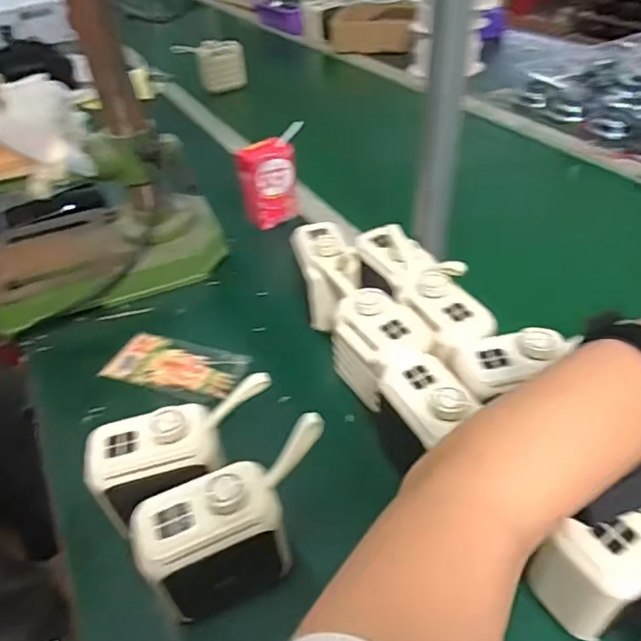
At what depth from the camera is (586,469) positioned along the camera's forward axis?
0.225 m

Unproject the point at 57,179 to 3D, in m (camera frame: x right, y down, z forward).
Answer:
(-0.269, -0.144, 0.537)

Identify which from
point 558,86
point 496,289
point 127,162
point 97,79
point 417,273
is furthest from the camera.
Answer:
point 558,86

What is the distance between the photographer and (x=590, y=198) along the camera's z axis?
3.149ft

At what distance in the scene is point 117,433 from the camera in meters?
0.379

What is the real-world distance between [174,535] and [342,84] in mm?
1470

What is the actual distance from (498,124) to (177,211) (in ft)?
2.207

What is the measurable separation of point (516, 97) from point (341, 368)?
80.7 cm

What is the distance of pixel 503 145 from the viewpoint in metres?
1.038

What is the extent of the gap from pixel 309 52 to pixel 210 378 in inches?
50.08

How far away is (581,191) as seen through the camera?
0.970 m

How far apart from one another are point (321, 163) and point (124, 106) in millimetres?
1150

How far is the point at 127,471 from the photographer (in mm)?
363

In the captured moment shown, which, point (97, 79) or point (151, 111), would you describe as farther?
point (151, 111)

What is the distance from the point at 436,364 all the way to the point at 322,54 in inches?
52.34

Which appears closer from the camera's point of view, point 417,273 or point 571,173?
point 417,273

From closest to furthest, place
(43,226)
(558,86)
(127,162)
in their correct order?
(127,162) < (43,226) < (558,86)

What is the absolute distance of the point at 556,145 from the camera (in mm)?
927

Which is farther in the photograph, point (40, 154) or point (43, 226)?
point (43, 226)

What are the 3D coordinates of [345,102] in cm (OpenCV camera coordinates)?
(7.3, -64.8, 155.5)

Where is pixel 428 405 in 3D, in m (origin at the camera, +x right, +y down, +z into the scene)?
(0.076, 0.060, 0.368)

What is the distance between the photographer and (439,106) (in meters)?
0.439

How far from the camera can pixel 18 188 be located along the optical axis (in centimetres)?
53.7
